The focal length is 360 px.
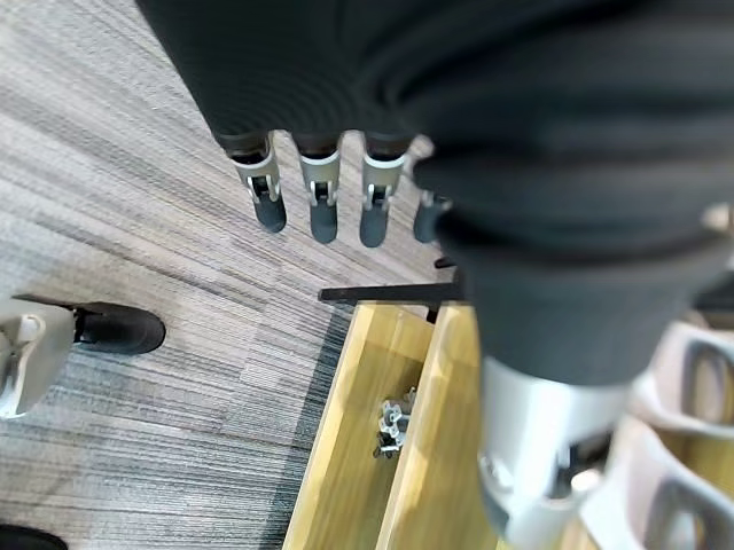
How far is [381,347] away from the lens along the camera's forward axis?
0.610 m

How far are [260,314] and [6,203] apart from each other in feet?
1.116

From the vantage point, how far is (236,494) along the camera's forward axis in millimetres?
590

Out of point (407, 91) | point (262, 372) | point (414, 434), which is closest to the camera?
point (407, 91)

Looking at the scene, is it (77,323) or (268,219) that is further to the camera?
(77,323)

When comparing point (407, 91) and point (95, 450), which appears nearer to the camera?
point (407, 91)

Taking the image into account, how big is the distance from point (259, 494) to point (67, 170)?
1.838 feet

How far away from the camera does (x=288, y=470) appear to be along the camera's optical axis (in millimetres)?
639

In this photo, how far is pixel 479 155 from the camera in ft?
0.170

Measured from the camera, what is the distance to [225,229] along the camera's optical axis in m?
0.566

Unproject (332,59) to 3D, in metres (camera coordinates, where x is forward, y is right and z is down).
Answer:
(0.056, -0.007, -0.037)

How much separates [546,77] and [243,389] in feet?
2.041

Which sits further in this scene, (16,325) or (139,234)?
(139,234)

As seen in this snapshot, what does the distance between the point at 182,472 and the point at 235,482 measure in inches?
3.39

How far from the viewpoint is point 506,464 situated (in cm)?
7.1

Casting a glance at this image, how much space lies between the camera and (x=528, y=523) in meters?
0.073

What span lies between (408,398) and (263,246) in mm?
355

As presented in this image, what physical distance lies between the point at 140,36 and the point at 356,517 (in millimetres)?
792

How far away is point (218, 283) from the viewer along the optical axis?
563 mm

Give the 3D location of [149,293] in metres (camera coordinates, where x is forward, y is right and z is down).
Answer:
(0.513, -0.322, -0.004)

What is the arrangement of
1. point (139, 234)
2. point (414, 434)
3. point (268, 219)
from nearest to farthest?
point (268, 219) → point (414, 434) → point (139, 234)

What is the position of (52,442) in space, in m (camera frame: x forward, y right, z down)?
(0.455, -0.412, 0.187)

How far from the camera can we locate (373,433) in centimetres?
60.3
